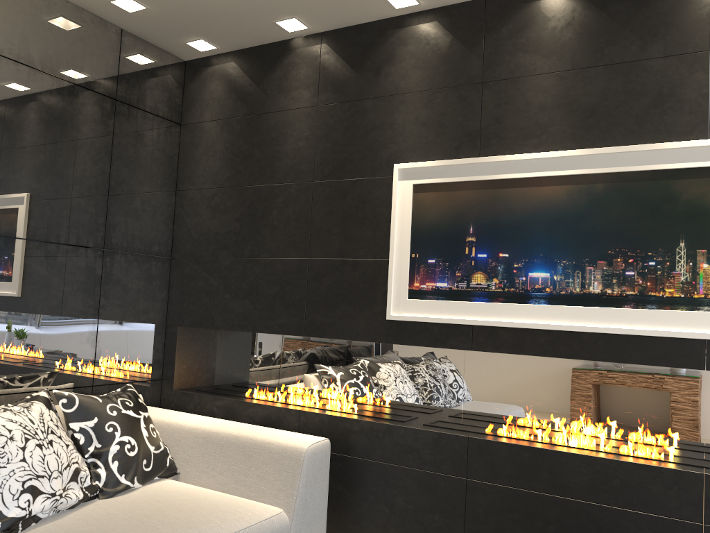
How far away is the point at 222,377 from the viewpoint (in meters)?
4.16

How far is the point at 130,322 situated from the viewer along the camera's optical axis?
3.69 m

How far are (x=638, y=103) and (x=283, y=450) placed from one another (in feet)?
7.34

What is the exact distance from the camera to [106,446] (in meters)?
2.76

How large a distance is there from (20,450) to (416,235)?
1.96m

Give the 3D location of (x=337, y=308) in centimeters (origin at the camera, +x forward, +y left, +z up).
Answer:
(331, 10, -23)

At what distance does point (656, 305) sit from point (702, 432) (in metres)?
0.69

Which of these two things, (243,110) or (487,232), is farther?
(243,110)

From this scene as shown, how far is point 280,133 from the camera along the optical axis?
3.61 metres

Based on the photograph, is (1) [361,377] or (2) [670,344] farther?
(1) [361,377]

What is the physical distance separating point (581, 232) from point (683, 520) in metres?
1.23

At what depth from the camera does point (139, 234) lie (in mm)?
3744

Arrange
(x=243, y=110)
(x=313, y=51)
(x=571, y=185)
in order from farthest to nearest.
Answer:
(x=243, y=110), (x=313, y=51), (x=571, y=185)

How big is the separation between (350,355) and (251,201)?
1.10 meters

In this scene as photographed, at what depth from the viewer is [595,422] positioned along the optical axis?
2800mm

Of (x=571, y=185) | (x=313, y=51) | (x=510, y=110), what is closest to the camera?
(x=571, y=185)

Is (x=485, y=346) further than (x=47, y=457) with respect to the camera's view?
Yes

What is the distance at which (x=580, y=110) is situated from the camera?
2769mm

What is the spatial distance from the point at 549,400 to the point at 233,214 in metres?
2.09

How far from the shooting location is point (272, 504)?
286 cm

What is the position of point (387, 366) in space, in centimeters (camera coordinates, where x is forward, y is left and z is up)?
(355, -19, -57)

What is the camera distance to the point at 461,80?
3071mm

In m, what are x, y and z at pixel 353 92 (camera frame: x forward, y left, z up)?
(3.38, 0.01, 0.96)
